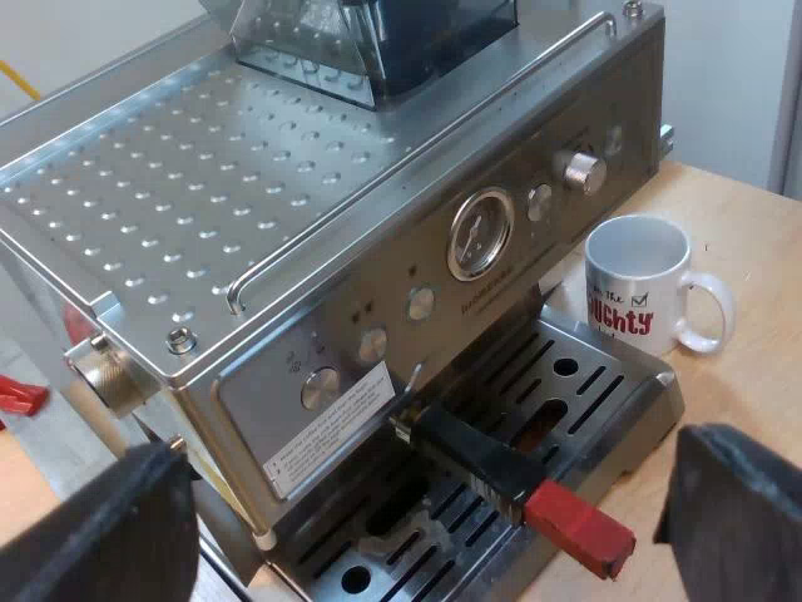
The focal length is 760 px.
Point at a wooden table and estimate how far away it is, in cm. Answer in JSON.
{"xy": [752, 376], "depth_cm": 60.9}
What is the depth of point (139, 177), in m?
0.36
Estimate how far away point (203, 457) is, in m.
0.30
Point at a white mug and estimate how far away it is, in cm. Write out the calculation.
Pixel: (644, 285)
Edges: (586, 287), (721, 282)
Size in the image = √((721 - 586)² + (287 - 282)²) = 135 px
Real size ≈ 10.1 cm
Depth = focal length × real size / size in the image = 760 × 10.1 / 135 = 56.9 cm
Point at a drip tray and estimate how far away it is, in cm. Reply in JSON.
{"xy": [602, 389], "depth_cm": 55.5}
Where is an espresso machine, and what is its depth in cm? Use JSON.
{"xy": [313, 213], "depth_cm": 31.3}
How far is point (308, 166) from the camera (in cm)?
33.9
